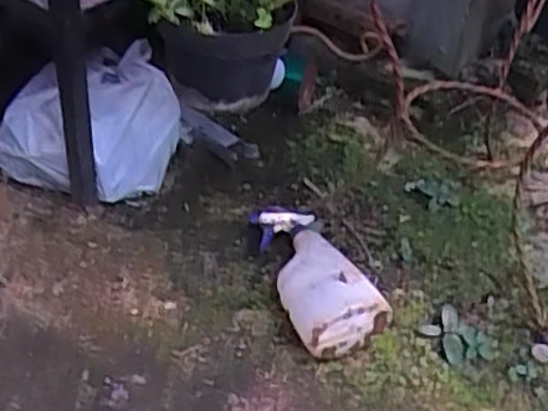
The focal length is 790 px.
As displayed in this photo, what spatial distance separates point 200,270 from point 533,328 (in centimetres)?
46.8

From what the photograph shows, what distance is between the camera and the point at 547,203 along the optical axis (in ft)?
4.319

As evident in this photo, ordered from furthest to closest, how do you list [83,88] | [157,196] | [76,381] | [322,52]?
[322,52] > [157,196] > [83,88] > [76,381]

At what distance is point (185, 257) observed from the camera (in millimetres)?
1133

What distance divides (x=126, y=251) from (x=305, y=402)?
34.6 cm

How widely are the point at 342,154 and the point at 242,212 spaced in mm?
238

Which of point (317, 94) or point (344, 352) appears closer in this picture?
point (344, 352)

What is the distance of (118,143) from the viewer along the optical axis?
1171 mm

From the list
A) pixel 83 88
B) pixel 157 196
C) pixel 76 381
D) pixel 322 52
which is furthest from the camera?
pixel 322 52

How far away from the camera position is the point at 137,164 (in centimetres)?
118.6

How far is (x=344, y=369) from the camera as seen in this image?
3.313ft

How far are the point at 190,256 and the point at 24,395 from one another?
0.998ft

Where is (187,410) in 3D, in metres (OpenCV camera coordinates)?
(-0.104, 0.244, 0.938)

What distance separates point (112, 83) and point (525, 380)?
0.709 metres

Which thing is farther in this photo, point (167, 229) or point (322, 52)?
point (322, 52)

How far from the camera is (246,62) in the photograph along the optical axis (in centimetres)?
96.7

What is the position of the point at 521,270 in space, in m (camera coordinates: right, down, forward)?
(0.353, 0.092, 1.133)

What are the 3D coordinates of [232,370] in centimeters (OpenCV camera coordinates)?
(-5.2, 21.0, 100.3)

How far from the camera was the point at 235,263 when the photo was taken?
3.737 ft

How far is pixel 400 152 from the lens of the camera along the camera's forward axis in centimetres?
134.4

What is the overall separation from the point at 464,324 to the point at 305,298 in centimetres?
22.2

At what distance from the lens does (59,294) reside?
3.499 feet

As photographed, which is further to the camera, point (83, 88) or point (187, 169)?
point (187, 169)
